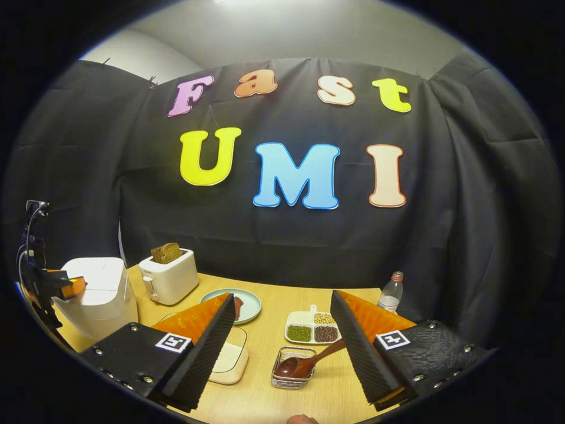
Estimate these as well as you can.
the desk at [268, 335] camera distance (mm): 398
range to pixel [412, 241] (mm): 656
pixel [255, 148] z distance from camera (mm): 764
